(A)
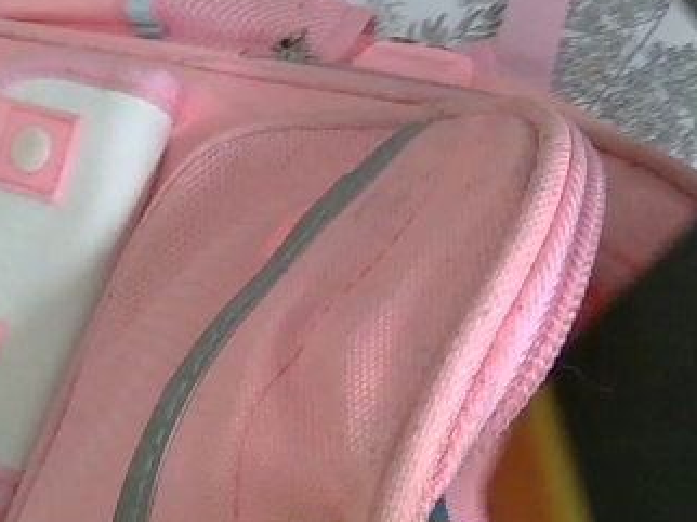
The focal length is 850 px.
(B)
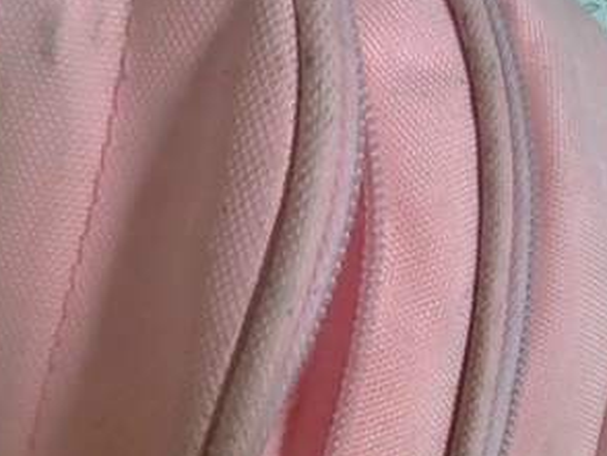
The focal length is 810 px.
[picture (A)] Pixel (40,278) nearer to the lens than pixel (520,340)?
no
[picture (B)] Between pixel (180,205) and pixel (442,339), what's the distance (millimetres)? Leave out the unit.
38
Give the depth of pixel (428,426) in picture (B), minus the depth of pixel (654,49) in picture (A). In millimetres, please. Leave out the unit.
-250
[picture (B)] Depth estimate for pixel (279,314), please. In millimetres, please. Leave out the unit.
79
